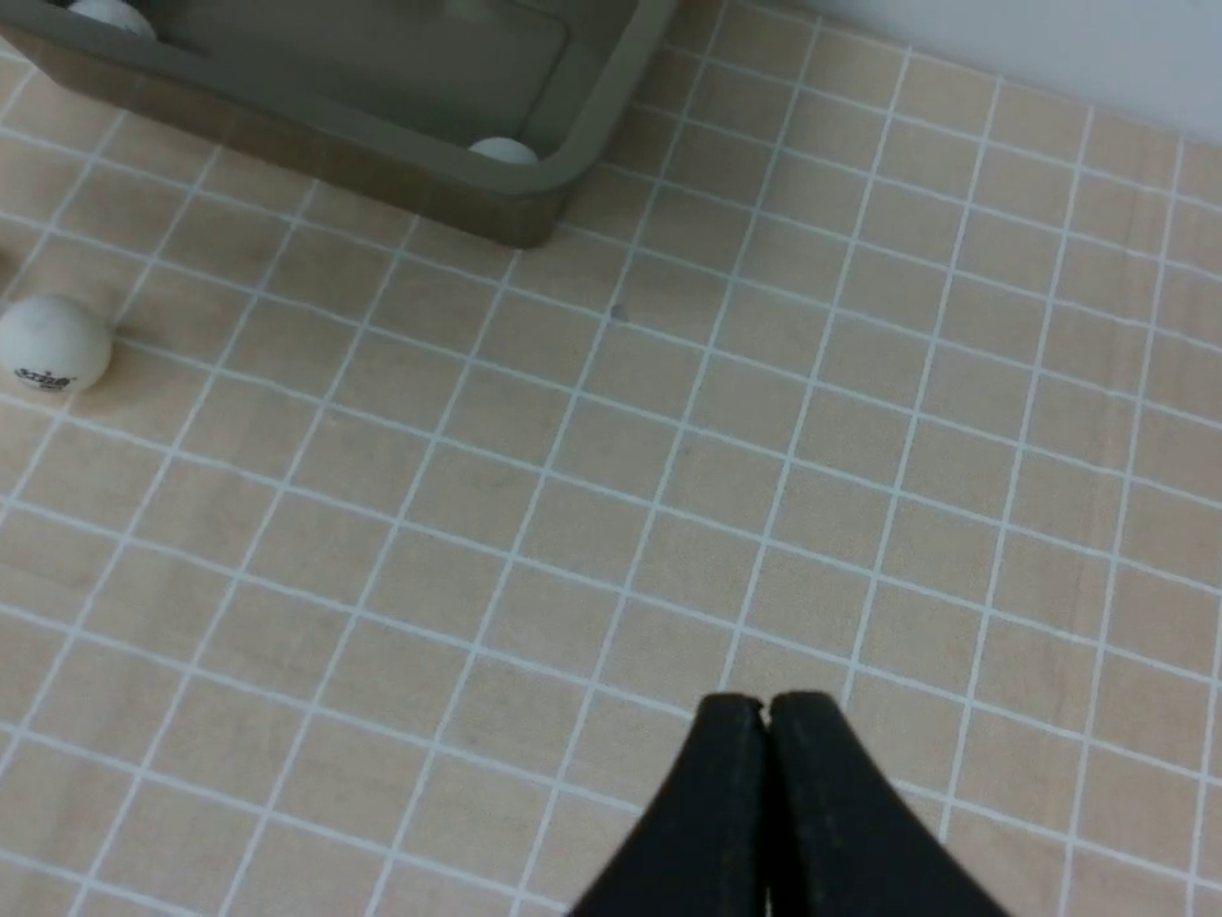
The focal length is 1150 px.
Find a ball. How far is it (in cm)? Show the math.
Pixel: (55, 341)
Edge pixels: (31, 386), (74, 301)
Span in the image = sqrt((74 - 31)^2 + (386 - 301)^2) = 95 px
Real span ≈ 3.7 cm
Distance from the camera = focal length * real span / span in the image = 1150 * 3.7 / 95 = 44.8 cm
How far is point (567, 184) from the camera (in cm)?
43.3
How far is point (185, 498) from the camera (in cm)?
46.2
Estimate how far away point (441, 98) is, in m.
0.550
